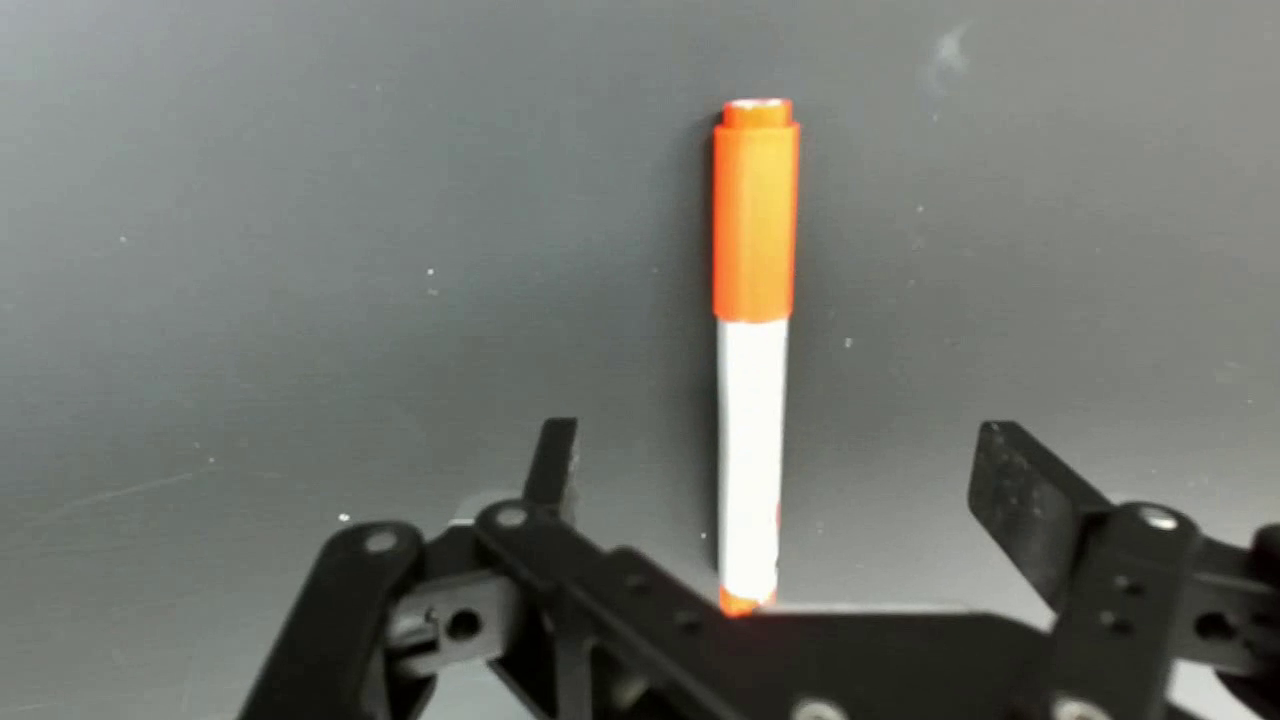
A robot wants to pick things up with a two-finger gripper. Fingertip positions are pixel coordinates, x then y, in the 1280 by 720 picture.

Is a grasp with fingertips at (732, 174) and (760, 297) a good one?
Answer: No

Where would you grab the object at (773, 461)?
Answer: [[671, 387], [820, 373]]

